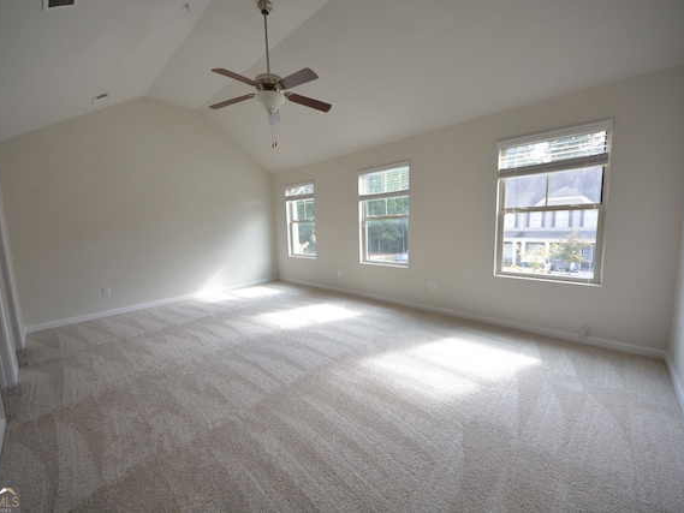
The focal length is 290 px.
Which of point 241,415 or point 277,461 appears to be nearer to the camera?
point 277,461

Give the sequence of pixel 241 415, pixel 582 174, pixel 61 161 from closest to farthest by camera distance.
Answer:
pixel 241 415
pixel 582 174
pixel 61 161

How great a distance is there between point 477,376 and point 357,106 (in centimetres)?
342

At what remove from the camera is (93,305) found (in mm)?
4215

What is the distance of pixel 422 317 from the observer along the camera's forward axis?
13.5 feet

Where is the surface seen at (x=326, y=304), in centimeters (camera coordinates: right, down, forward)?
(-28, 79, 484)

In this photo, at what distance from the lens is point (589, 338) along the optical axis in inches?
125

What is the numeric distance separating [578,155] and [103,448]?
15.3 feet

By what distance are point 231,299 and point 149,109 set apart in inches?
134

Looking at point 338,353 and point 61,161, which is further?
point 61,161

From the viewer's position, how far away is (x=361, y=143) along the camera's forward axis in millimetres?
4681

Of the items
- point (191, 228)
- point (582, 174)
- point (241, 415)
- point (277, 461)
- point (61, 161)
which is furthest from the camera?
point (191, 228)

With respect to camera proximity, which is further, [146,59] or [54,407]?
[146,59]

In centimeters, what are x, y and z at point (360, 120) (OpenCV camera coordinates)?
(24, -191, 415)

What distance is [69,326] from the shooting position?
3917mm

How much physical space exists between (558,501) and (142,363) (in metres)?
3.37

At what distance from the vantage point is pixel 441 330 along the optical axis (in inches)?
143

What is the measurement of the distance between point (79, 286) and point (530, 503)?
5.48 metres

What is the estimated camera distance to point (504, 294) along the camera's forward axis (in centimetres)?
369

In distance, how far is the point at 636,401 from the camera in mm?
2256

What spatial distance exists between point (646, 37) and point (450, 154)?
5.96 ft

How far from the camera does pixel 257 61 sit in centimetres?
358

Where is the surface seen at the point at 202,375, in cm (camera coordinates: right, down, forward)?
(-130, 110, 264)
